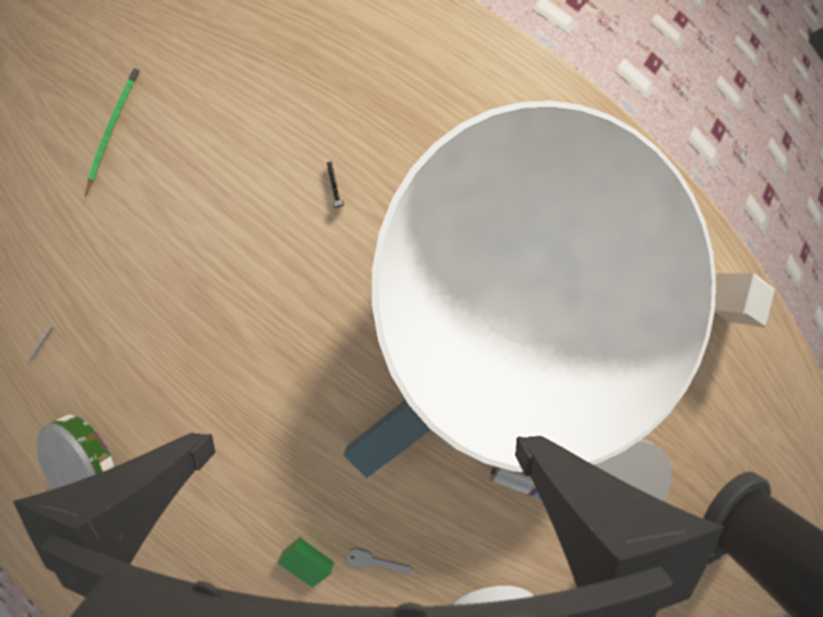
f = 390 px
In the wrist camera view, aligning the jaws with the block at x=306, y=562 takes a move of 6.0 cm to the left and 16.1 cm down.
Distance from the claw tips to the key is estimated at 20.2 cm.
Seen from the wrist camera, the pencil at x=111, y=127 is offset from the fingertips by 22.5 cm to the left.
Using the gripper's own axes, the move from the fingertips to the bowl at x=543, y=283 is 10.4 cm to the right, 4.5 cm up and 12.7 cm forward.
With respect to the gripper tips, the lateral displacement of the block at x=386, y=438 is 0.3 cm to the right.
